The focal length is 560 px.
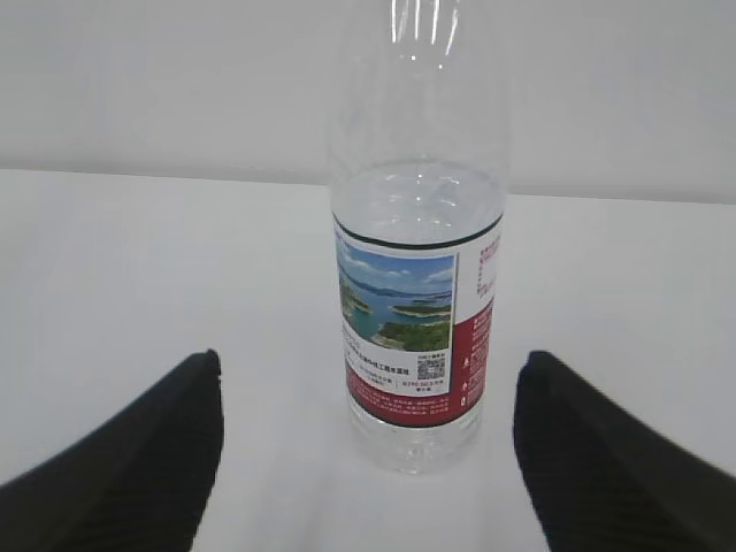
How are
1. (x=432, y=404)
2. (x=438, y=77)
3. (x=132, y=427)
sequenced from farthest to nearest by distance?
1. (x=438, y=77)
2. (x=432, y=404)
3. (x=132, y=427)

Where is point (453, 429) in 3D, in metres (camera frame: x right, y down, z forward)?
(0.035, 0.074, 0.239)

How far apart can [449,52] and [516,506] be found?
11.89 inches

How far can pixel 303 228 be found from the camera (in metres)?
0.426

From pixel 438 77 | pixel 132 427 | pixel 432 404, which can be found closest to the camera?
pixel 132 427

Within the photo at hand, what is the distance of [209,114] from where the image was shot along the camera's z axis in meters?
0.471

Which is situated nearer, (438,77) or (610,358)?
(610,358)

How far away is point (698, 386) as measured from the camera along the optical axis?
0.290 metres

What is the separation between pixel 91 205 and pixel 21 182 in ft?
0.301

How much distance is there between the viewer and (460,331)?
206 mm

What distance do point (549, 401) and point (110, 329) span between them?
30.6cm

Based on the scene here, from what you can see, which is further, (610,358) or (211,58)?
(211,58)

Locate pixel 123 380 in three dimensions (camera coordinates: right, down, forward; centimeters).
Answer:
(-13.4, 6.8, 30.8)

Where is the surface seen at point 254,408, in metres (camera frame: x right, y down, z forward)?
(-0.059, 0.078, 0.288)

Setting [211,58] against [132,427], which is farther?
[211,58]

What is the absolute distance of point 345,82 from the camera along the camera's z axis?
0.433 m

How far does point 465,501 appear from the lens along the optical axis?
0.243m

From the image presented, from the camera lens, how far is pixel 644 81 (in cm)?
40.1

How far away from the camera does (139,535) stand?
7.8 centimetres

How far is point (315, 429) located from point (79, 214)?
11.54 inches

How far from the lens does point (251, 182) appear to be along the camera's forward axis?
0.489 m

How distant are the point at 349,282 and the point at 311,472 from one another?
0.106 m

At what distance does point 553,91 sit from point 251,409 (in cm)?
30.5
